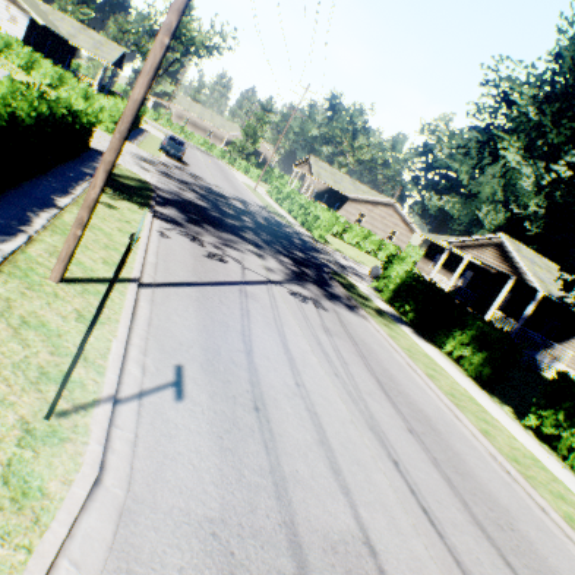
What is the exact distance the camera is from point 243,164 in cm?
6912

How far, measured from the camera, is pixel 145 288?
9314 millimetres

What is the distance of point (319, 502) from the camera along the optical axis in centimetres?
604

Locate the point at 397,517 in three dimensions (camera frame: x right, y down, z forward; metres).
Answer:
(1.47, 3.12, 6.69)

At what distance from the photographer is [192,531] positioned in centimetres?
451

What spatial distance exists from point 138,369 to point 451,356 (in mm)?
15433

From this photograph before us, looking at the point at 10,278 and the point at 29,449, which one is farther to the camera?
the point at 10,278

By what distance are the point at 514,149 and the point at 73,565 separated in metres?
13.4

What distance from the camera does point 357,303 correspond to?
1952cm

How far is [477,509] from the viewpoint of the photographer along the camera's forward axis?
827cm

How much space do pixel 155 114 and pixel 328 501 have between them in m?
80.2

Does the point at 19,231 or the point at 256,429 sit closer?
the point at 256,429

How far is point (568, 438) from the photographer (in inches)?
553

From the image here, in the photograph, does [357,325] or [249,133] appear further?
[249,133]

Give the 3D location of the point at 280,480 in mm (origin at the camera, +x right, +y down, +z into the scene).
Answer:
(-120, 2401, 6002)

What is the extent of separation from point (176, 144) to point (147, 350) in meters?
31.5

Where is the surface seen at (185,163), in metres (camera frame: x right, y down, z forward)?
(-8.83, -10.62, 38.78)

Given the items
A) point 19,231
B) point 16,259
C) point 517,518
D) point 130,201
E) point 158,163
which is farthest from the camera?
point 158,163

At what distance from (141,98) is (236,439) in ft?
16.4

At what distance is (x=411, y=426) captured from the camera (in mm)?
10193

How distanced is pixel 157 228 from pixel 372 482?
32.5 ft

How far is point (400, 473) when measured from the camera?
7.94m

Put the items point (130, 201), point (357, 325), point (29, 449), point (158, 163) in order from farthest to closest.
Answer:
point (158, 163) → point (357, 325) → point (130, 201) → point (29, 449)
